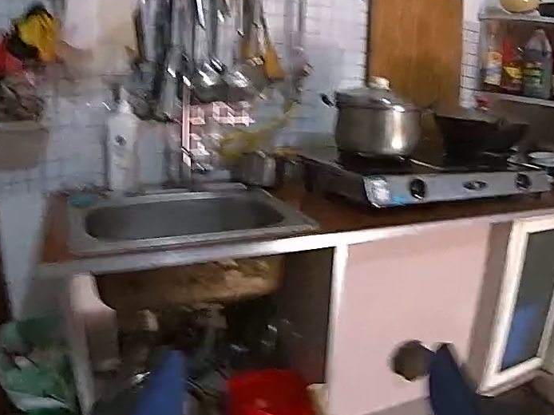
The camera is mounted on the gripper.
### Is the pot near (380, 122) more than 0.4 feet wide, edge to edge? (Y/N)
Y

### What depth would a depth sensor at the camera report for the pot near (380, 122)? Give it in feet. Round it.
4

